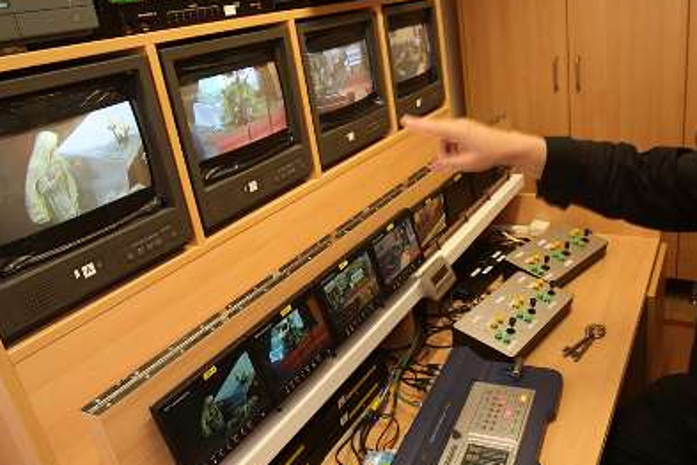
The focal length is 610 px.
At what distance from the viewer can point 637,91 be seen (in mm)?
2559

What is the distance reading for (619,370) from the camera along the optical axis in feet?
4.57

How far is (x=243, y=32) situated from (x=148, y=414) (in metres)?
0.72

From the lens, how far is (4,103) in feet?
3.00

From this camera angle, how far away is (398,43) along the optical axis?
1684 mm

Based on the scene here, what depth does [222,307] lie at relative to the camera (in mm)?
1251

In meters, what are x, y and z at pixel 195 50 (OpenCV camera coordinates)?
(-0.27, -0.33, 1.12)

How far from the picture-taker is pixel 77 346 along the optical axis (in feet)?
3.38

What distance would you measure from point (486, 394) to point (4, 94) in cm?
104

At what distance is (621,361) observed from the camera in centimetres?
142

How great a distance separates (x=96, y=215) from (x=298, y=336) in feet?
1.36

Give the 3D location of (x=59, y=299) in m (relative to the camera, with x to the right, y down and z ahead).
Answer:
(-0.43, 0.10, 0.98)

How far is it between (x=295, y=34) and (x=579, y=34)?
1805 millimetres

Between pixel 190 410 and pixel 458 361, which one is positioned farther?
pixel 458 361

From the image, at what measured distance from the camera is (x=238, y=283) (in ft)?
4.20

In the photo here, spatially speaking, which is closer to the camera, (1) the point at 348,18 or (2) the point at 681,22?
(1) the point at 348,18

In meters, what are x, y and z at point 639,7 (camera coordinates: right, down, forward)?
(1.24, -0.96, 2.43)

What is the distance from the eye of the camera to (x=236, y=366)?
107 centimetres

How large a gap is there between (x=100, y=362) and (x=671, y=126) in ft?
8.03

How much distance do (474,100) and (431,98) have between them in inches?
51.0

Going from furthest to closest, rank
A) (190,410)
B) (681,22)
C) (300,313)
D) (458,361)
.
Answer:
(681,22) → (458,361) → (300,313) → (190,410)

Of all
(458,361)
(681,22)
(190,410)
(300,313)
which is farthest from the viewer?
(681,22)

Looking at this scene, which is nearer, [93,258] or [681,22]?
[93,258]
